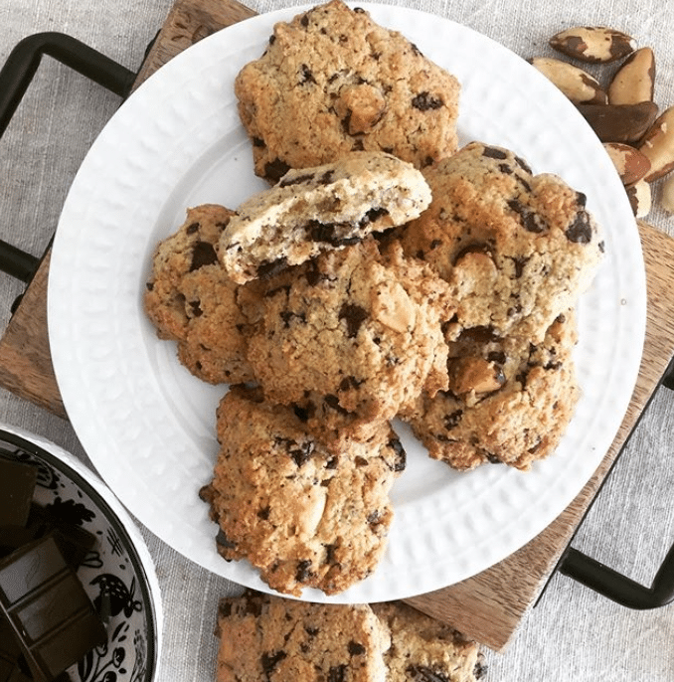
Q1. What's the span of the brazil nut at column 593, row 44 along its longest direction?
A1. Around 3.6 cm

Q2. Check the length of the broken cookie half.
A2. Around 7.2 cm

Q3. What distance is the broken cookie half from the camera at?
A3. Around 41.4 cm

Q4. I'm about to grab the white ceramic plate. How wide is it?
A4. Around 23.0 cm

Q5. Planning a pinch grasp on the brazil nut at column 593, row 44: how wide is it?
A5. Around 1.5 cm

